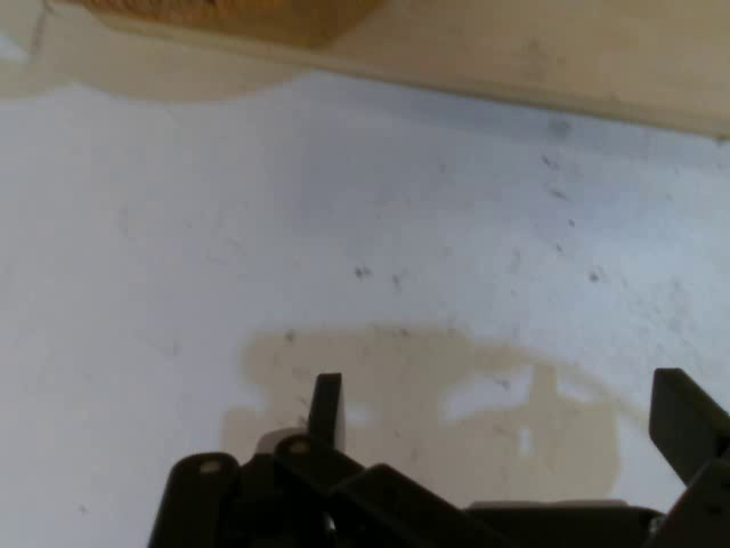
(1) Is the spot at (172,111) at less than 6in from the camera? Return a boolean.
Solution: false
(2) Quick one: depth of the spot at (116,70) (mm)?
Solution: 308
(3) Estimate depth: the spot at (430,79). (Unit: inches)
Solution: 11.8
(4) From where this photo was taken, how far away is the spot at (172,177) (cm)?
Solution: 29.9
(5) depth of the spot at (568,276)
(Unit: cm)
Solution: 29.6
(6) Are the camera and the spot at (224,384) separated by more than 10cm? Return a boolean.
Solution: true
